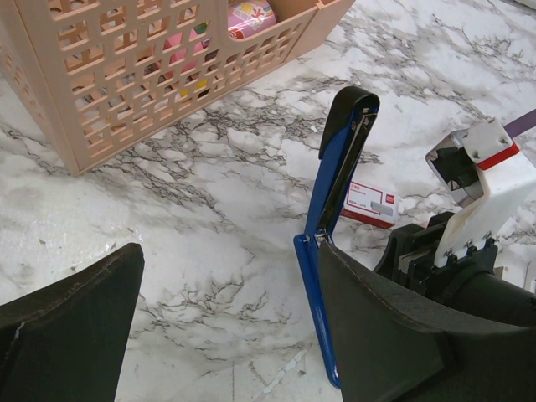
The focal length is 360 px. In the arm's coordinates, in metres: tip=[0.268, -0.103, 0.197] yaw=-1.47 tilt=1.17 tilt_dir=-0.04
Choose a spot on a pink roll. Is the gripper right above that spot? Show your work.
Pink roll: pixel (252, 17)
Spot straight below the gripper: (171, 282)
Offset right in the image ≈ 0.058 m
Offset up in the image ≈ 0.247 m
Image right, in the arm's axes = (cos(yaw), sin(yaw)) = (cos(-1.47), sin(-1.47)) = (0.101, -0.995)
Image up, in the arm's axes = (-sin(yaw), cos(yaw)) = (0.995, 0.101)
Move = offset right × image right + offset up × image up = 0.058 × (0.101, -0.995) + 0.247 × (0.995, 0.101) = (0.252, -0.033) m
New position = tip + move = (0.268, -0.103) + (0.252, -0.033) = (0.520, -0.136) m
Distance to move = √(0.252² + (-0.033)²) = 0.254 m
Lined up (within 0.02 m)? 0.254 ≥ 0.02, so no
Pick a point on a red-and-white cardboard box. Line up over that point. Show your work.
Red-and-white cardboard box: pixel (370, 207)
Spot straight below the gripper: (171, 282)
Offset right in the image ≈ 0.201 m
Offset up in the image ≈ 0.079 m
Image right, in the arm's axes = (cos(yaw), sin(yaw)) = (cos(-1.47), sin(-1.47)) = (0.101, -0.995)
Image up, in the arm's axes = (-sin(yaw), cos(yaw)) = (0.995, 0.101)
Move = offset right × image right + offset up × image up = 0.201 × (0.101, -0.995) + 0.079 × (0.995, 0.101) = (0.099, -0.192) m
New position = tip + move = (0.268, -0.103) + (0.099, -0.192) = (0.367, -0.295) m
Distance to move = √(0.099² + (-0.192)²) = 0.216 m
Lined up to begin with (within 0.02 m)? 0.216 ≥ 0.02, so no
